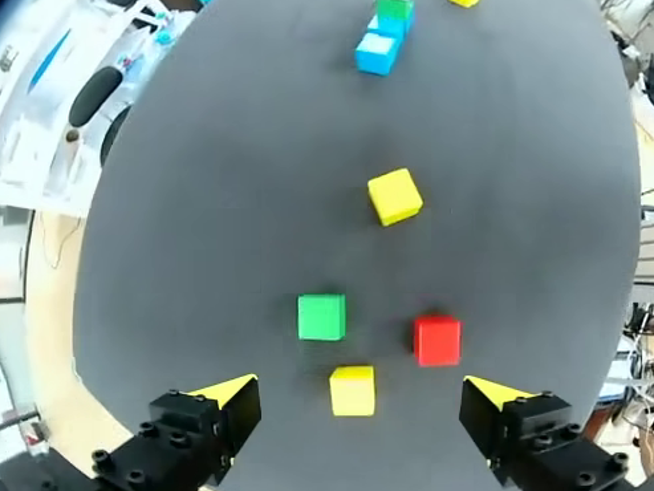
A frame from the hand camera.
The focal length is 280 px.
closer one? the loose green cube at (323, 315) / the spot at pixel (210, 105)
the loose green cube at (323, 315)
Looking at this photo, is the spot at pixel (181, 443) or the spot at pixel (212, 238) farther from where the picture was taken?
the spot at pixel (212, 238)
Out of the spot at pixel (548, 240) and the spot at pixel (190, 183), which one is the farther away?
the spot at pixel (190, 183)
please estimate depth for the spot at pixel (329, 40)
Give it in mm.
251 millimeters
How far off is the spot at pixel (329, 40) from the loose green cube at (323, 315) (mm)?
285 millimeters
